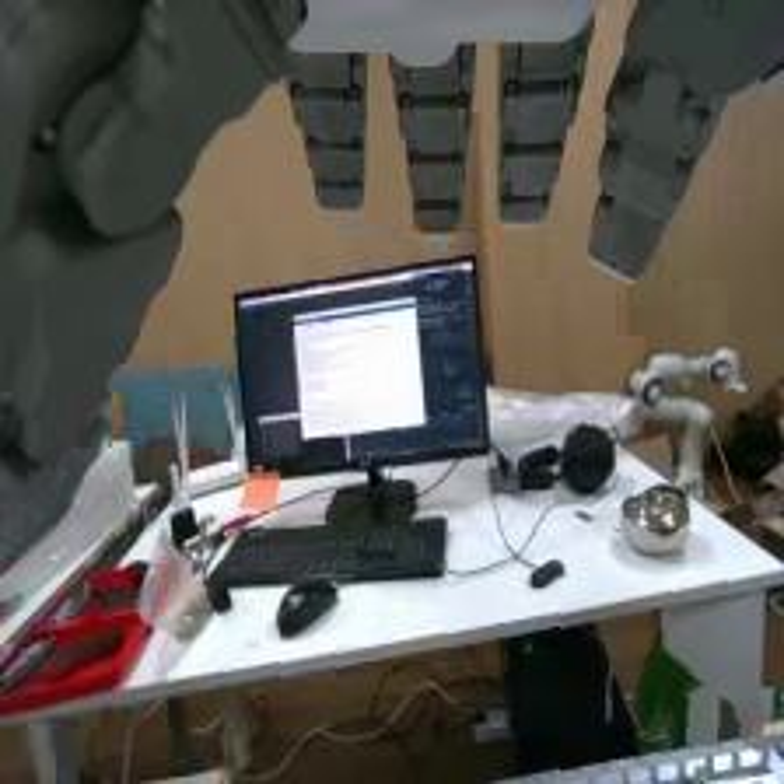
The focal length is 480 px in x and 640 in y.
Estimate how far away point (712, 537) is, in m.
0.823
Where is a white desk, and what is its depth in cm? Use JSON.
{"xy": [470, 614], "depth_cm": 74.2}
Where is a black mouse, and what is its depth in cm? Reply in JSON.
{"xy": [306, 607], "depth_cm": 77.3}
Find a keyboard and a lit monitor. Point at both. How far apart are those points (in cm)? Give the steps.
Keyboard: at (334, 551), depth ≈ 92.7 cm
Lit monitor: at (365, 369), depth ≈ 106.1 cm
Gap across the image ≈ 27.4 cm
Depth gap = 106.1 − 92.7 = 13.4 cm
Total distance = √(gap across the image² + depth gap²) = √(27.4² + 13.4²) = 30.5 cm
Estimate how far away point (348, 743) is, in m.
1.551
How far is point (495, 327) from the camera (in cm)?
264.7
